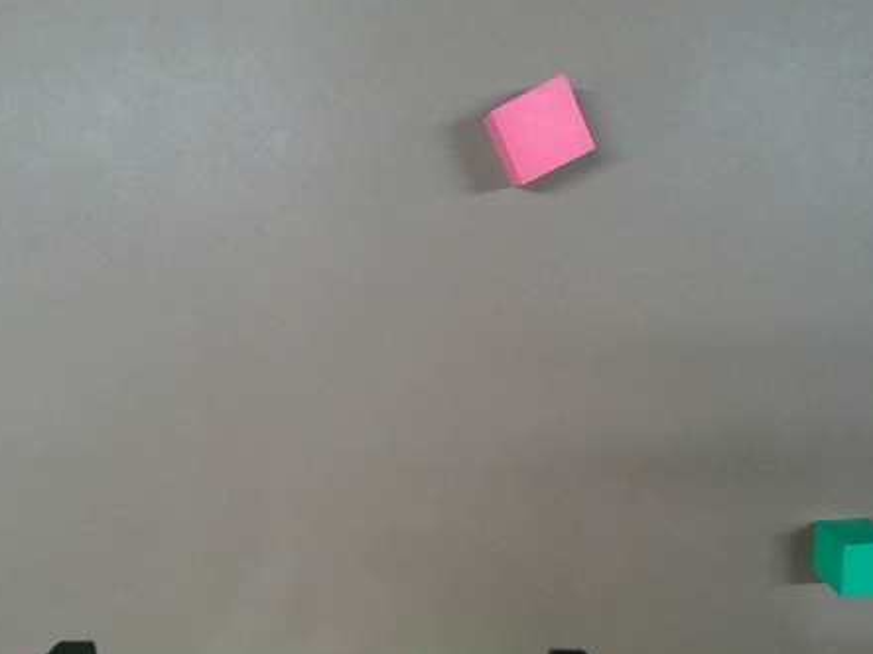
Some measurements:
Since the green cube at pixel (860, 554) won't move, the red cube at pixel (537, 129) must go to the right in the image to meet it.
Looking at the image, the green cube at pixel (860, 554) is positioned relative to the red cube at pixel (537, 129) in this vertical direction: down.
